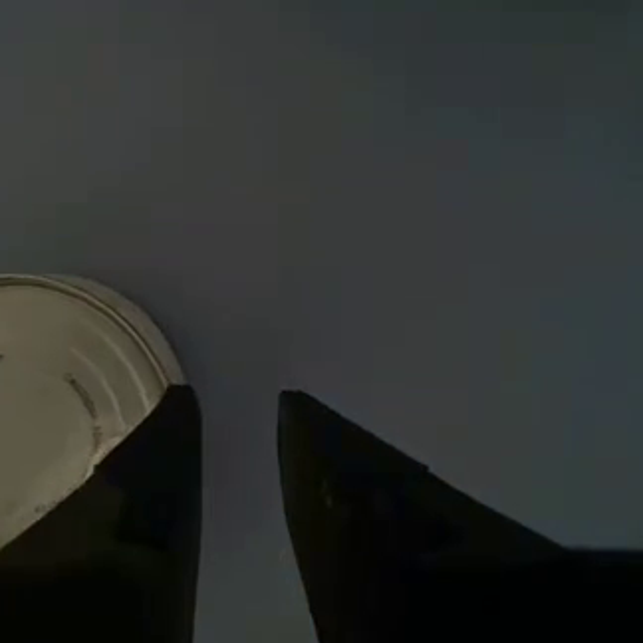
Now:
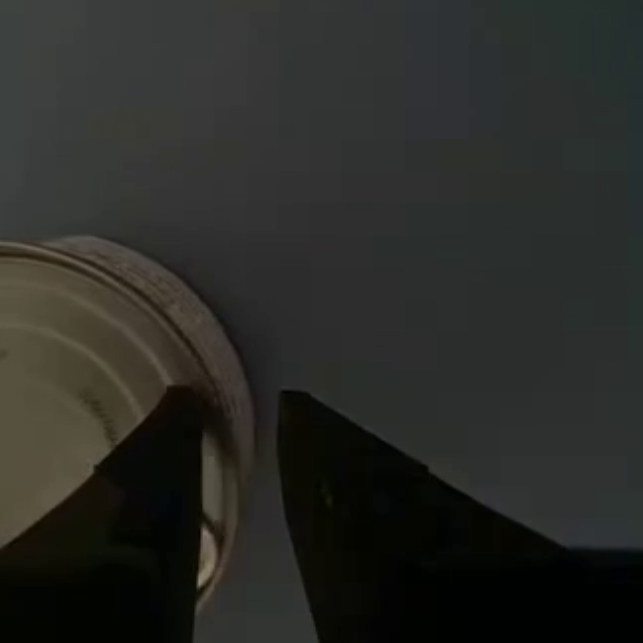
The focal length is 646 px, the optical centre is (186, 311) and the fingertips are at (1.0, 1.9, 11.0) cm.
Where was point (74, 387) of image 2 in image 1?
[59, 373]
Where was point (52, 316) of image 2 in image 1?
[48, 327]
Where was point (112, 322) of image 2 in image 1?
[94, 330]
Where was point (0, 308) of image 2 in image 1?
[6, 323]
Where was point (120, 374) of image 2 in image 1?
[97, 362]
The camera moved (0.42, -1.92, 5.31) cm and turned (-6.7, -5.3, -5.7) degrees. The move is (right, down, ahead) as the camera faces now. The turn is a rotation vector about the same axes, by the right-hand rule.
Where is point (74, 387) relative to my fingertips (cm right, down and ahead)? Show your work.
In image 1: (59, 373)
Lens distortion: small
Corrected for the turn = (59, 373) rotated by (6.7, 5.3, 5.7) degrees = (119, 287)
Disparity in y = 287 - 387 = -100 px
Pixels from centre = 287 - 311 = -24 px
Depth = (focal length * move down - pixels from centre * move ahead) / disparity = (646 * (-1.92) - (-24) * 5.31) / (-100) = (-1240.32 - (-127.44)) / (-100) = -1112.88 / (-100) = 11.1 cm
Right of the camera = (x - centre x) * depth / focal length = (74 - 186) * 11.1 / 646 = -1.9 cm
Down from the camera = (y - centre y) * depth / focal length = (387 - 311) * 11.1 / 646 = 1.3 cm
From the fingertips = (right, down, depth) - fingertips = (-1.9, 1.3, 11.1) - (1.0, 1.9, 11.0) = (-2.9, -0.6, 0.1) cm
Between the fingers? maybe
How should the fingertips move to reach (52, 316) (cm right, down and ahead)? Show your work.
In image 1: (48, 327)
Lens distortion: small
Corrected for the turn = (48, 327) rotated by (6.7, 5.3, 5.7) degrees = (112, 241)
Disparity in y = 241 - 316 = -75 px
Pixels from centre = 241 - 311 = -70 px
Depth = (focal length * move down - pixels from centre * move ahead) / disparity = (646 * (-1.92) - (-70) * 5.31) / (-75) = (-1240.32 - (-371.7)) / (-75) = -868.62 / (-75) = 11.6 cm
Right of the camera = (x - centre x) * depth / focal length = (52 - 186) * 11.6 / 646 = -2.4 cm
Down from the camera = (y - centre y) * depth / focal length = (316 - 311) * 11.6 / 646 = 0.1 cm
From the fingertips = (right, down, depth) - fingertips = (-2.4, 0.1, 11.6) - (1.0, 1.9, 11.0) = (-3.4, -1.8, 0.6) cm
Between the fingers? maybe
